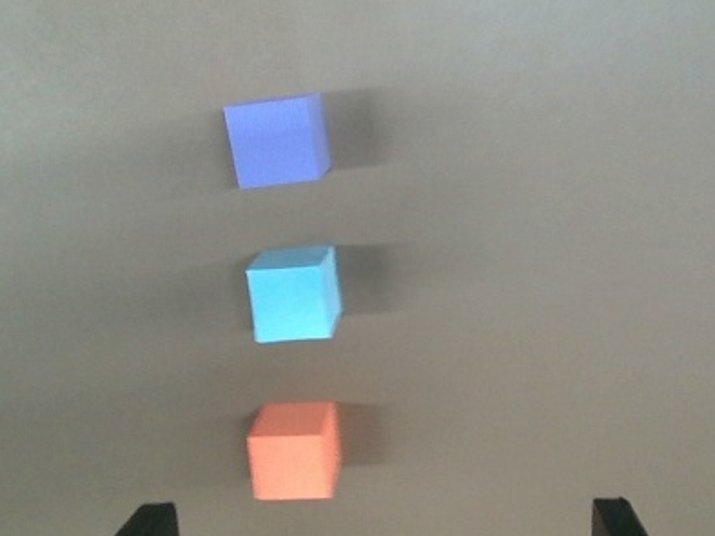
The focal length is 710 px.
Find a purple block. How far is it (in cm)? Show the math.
Position in the image: (280, 142)
Opposite edges: (230, 149), (327, 135)
Size in the image = √((327 - 230)² + (149 - 135)²) = 98 px
True size ≈ 7.4 cm
Depth = focal length · true size / size in the image = 710 · 7.4 / 98 = 53.6 cm
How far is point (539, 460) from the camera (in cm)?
65.2
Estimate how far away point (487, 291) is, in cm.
60.6
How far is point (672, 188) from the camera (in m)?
0.576
